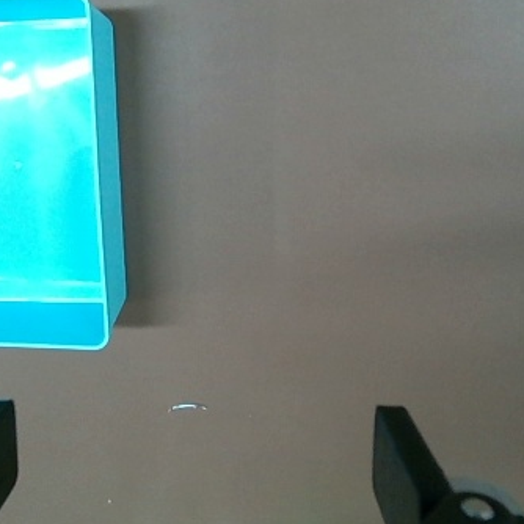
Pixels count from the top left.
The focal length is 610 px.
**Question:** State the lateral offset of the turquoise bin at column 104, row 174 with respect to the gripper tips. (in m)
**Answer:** Left by 0.112 metres

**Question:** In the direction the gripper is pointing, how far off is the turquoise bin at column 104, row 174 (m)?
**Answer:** 0.412 metres

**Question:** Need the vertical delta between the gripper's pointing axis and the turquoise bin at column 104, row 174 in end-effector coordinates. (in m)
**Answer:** Up by 0.060 metres

